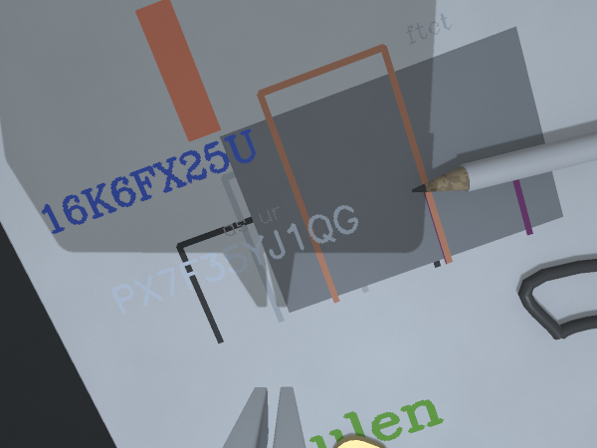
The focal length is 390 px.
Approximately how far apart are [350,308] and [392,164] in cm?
5.7

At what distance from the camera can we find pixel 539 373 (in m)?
0.150

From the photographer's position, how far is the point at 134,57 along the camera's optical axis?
0.138m

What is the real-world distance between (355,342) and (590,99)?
12.4cm

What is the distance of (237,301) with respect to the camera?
0.150 metres

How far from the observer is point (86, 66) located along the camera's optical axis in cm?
13.9

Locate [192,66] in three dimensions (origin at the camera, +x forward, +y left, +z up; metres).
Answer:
(0.137, 0.036, 0.054)

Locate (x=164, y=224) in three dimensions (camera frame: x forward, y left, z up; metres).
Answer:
(0.146, 0.049, 0.000)

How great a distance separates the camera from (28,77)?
0.459 ft

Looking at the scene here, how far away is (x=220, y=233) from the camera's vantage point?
0.479 feet

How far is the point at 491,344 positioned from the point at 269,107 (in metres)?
0.125

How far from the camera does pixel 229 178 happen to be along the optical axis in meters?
0.143

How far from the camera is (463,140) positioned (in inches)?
5.41

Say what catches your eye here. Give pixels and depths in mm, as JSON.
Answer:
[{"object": "pen", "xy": [548, 157], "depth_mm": 128}]

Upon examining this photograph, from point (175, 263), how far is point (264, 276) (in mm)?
34
